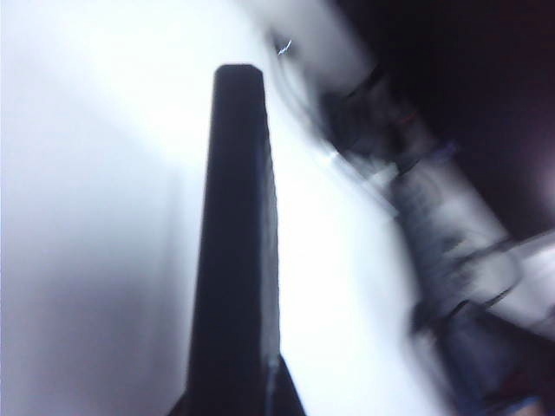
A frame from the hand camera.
[request] Measure how far the spot at (221, 27) and the spot at (133, 326) are from each other. Give it in m. Tell me briefly.
[reply] ~0.288 metres
[request] What's the depth of the spot at (221, 27) in this frame? Give it in m. Tell me briefly.
[reply] About 0.350 metres.
[request] how far away is the spot at (103, 302) from the camera in this shot
Give it in m. Tell me briefly.
[reply] I'd estimate 0.141 metres.
[request] Kindly provide the distance between the spot at (134, 398) and the spot at (35, 162). Give it in m. Tell me briefly.
[reply] They're about 0.091 metres apart.
[request] Tell me how far into the scene the spot at (306, 349) sits, measured from the camera. Give it in m. Tell me briefly.
[reply] Around 0.230 metres.
[request] The spot at (303, 302) and the spot at (134, 398): which is further from the camera? Tell me briefly.
[reply] That would be the spot at (303, 302).
